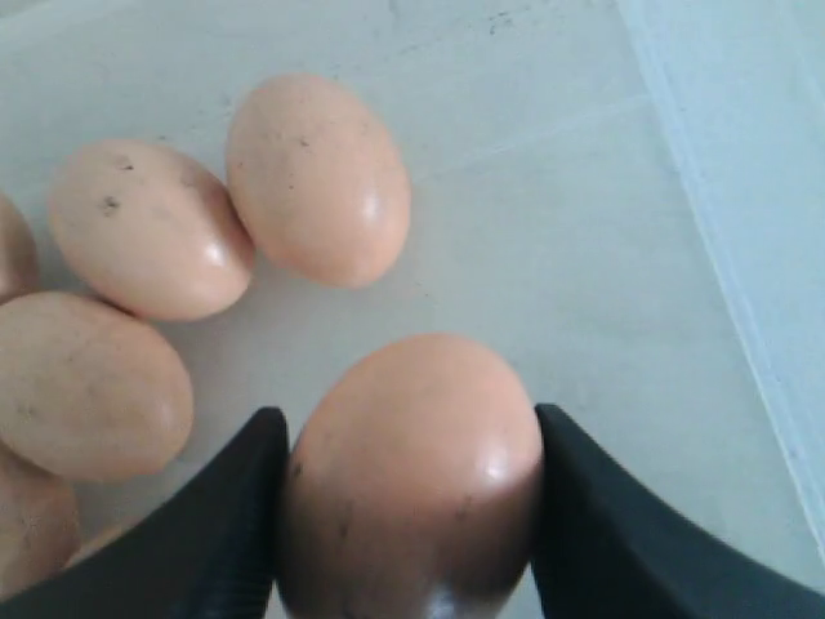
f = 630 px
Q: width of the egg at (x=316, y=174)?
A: Just about 4.1 centimeters.
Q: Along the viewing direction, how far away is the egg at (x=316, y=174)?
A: It's roughly 14.3 centimeters from the lens.
